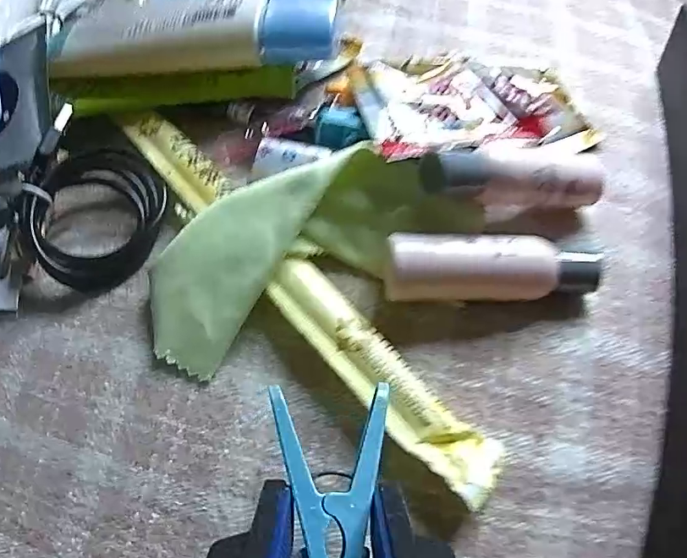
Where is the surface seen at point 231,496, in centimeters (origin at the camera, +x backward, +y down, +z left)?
(-13.4, 6.0, 3.2)

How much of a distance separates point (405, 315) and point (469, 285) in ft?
0.074

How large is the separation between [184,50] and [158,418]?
0.446 feet

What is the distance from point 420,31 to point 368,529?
22.1cm

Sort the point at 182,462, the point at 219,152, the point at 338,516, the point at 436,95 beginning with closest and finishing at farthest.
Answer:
the point at 338,516 → the point at 182,462 → the point at 436,95 → the point at 219,152

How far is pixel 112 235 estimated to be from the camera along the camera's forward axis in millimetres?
182

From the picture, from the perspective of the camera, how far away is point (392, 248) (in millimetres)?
147

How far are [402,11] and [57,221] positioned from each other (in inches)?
7.50

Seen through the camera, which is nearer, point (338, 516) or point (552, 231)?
point (338, 516)

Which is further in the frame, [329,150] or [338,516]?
[329,150]

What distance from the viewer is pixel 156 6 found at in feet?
0.609

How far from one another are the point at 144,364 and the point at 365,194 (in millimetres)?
88

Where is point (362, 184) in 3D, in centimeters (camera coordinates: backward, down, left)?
(-16.0, -2.9, -0.6)

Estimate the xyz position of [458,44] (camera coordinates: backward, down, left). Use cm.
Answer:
(-22.6, -11.3, -5.4)

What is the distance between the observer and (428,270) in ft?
0.475

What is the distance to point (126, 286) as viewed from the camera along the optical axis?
170 millimetres

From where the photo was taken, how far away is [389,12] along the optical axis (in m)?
0.242

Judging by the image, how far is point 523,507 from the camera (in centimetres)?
12.9

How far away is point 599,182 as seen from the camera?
0.163 m

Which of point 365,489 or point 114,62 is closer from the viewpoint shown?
point 365,489

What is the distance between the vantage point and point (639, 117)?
7.95 inches

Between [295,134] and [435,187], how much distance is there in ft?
0.199

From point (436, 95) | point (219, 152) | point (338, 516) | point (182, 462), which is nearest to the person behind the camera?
point (338, 516)
